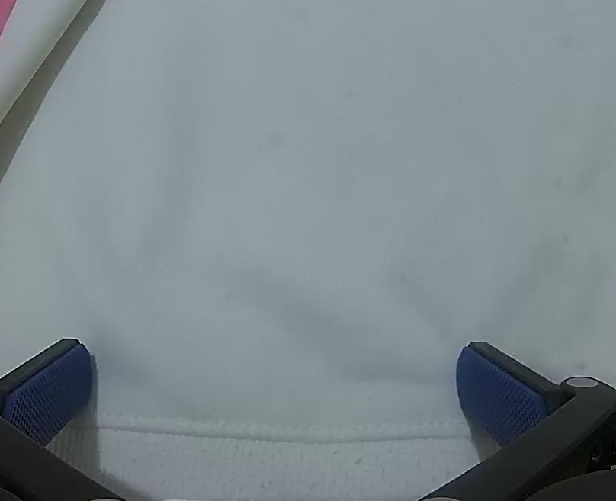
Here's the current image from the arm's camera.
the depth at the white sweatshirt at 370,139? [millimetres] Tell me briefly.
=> Along the camera's viewing axis, the white sweatshirt at 370,139 is 177mm out.
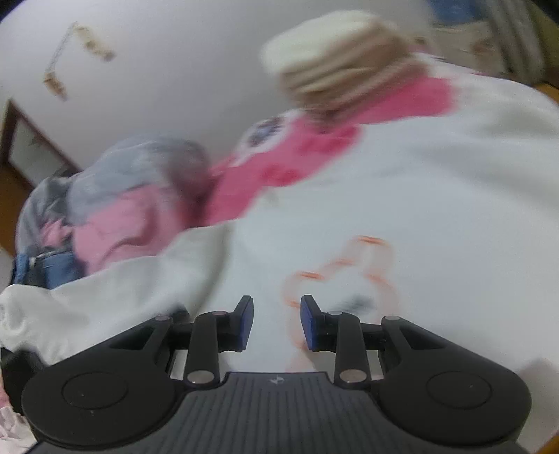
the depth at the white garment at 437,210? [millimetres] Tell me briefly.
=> Along the camera's viewing axis, the white garment at 437,210 is 177mm out.
